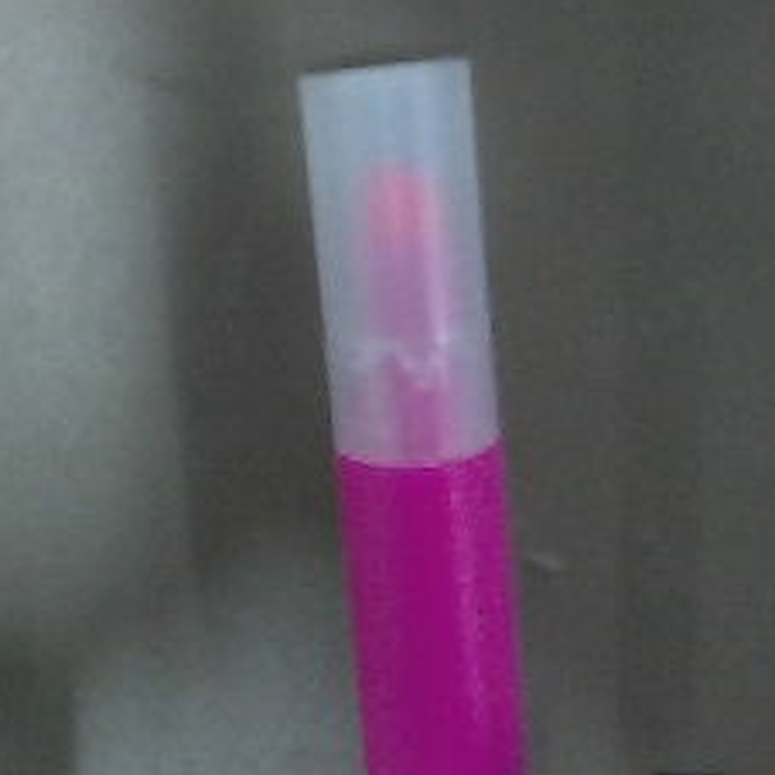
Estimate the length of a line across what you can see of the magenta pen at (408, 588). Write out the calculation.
Physical size ≈ 1.5 cm
Opposite edges: (351, 594), (511, 580)
Size in the image = sqrt((511 - 351)^2 + (594 - 580)^2) = 161 px
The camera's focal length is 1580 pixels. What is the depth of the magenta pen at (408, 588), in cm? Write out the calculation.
Depth = focal length * physical size / size in the image = 1580 * 1.5 / 161 = 14.7 cm
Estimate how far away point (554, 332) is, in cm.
14.9
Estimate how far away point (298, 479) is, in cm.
15.5
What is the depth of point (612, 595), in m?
0.15
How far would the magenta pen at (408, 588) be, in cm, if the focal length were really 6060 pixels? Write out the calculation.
Depth = focal length * physical size / size in the image = 6060 * 1.5 / 161 = 56.5 cm
